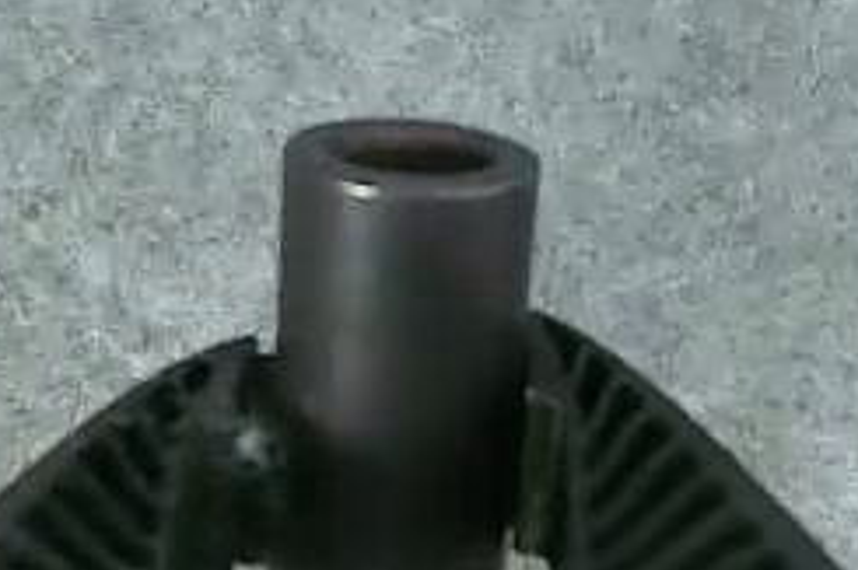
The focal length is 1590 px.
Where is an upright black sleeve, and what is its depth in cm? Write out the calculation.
Position in the image: (400, 347)
Edges: (270, 373), (522, 386)
Apparent size = √((522 - 270)² + (386 - 373)²) = 252 px
Actual size ≈ 1.9 cm
Depth = focal length × actual size / apparent size = 1590 × 1.9 / 252 = 12.0 cm
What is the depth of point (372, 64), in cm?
23.1
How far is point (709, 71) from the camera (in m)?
0.23
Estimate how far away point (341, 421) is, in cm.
11.7
